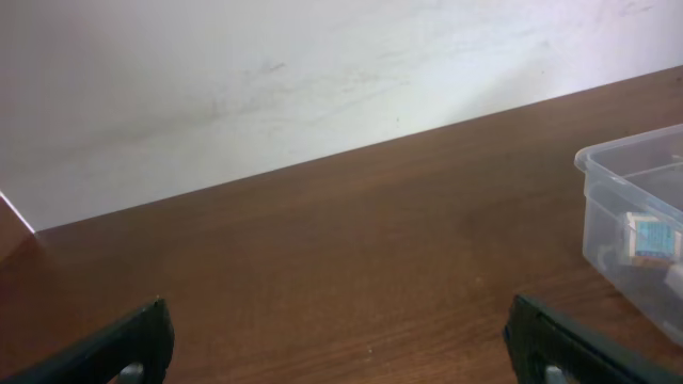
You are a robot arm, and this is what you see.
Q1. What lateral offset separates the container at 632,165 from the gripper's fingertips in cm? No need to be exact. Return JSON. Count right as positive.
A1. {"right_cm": 23}

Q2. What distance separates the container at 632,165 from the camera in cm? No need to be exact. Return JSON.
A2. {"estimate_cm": 28}

